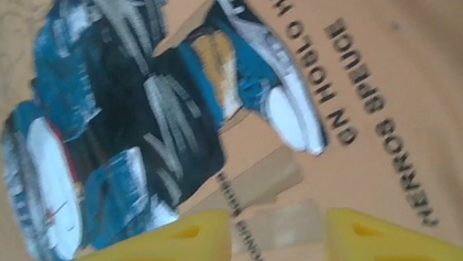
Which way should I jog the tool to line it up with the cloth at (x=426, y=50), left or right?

Right

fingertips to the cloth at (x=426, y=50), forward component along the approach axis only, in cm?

5.9 cm

